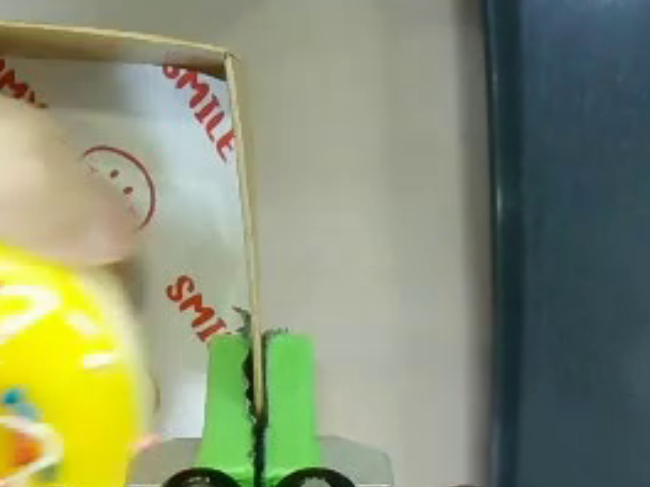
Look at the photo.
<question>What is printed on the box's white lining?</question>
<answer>Red "SMILE" words and a smiley face.</answer>
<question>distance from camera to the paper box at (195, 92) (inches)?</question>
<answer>around 5.9 inches</answer>
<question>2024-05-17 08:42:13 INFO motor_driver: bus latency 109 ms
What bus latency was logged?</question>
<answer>The logged bus latency was 109 ms.</answer>
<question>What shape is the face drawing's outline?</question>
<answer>The face drawing has a round outline.</answer>
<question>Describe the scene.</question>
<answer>Green gripper fingers are pinching the thin edge of an open box lined with white printed paper. A blurry yellow item with white and colored decoration is at the left, next to a blurry skin-toned shape. A pale surface lies to the right of the box, with a dark blue-grey area beyond it.</answer>
